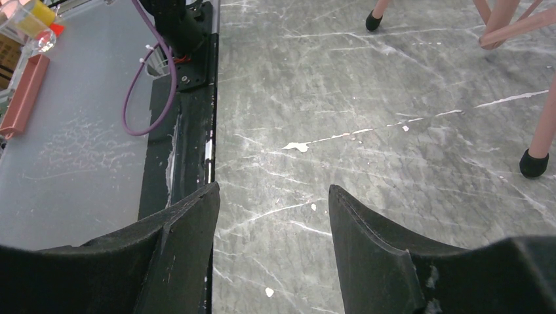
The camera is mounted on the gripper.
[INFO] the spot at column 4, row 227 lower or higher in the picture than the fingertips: lower
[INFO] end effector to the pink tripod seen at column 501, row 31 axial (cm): 18.1
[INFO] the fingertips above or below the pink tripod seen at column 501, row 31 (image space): below
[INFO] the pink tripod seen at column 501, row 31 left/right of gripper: right
